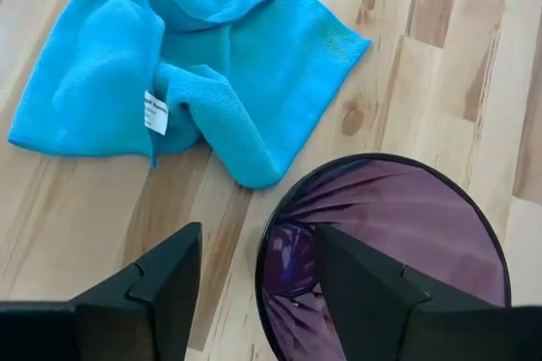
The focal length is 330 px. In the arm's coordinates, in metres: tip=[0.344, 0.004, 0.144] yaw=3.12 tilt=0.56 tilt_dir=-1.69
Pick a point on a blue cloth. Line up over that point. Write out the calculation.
Blue cloth: pixel (248, 61)
Where the gripper would land: (236, 247)
Offset right in the picture: about 0.011 m
Offset up in the picture: about 0.159 m
Picture right, in the arm's axes = (cos(yaw), sin(yaw)) = (cos(3.12), sin(3.12)) = (-1.000, 0.022)
Picture up, in the arm's axes = (-sin(yaw), cos(yaw)) = (-0.022, -1.000)
Move = offset right * picture right + offset up * picture up = 0.011 * (-1.000, 0.022) + 0.159 * (-0.022, -1.000) = (-0.014, -0.159) m
New position = tip + move = (0.344, 0.004) + (-0.014, -0.159) = (0.330, -0.155) m
Length of the move = sqrt((-0.014)^2 + (-0.159)^2) = 0.160 m
Already lined up (within 0.02 m)? 0.160 >= 0.02, so no
